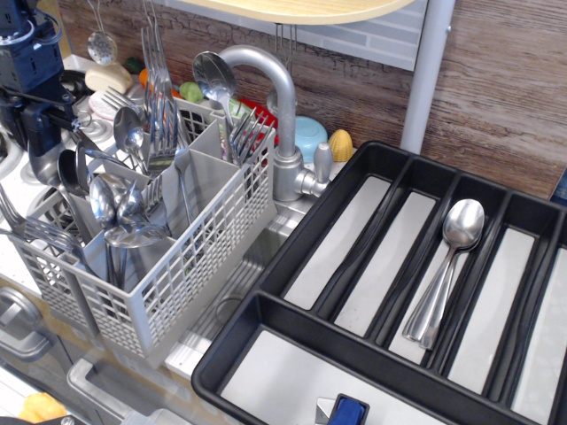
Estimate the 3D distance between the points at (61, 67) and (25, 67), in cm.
3.8
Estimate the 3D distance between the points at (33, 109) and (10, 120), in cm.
3.7
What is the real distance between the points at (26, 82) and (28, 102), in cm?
2.5
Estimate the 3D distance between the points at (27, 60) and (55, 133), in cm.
7.5
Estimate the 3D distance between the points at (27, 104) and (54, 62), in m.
0.040
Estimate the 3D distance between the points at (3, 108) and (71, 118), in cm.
6.0
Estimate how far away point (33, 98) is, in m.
0.430
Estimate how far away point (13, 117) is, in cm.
45.1
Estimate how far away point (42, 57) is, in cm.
42.1
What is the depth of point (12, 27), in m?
0.386
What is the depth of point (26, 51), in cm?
40.4
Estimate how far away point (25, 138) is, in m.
0.472
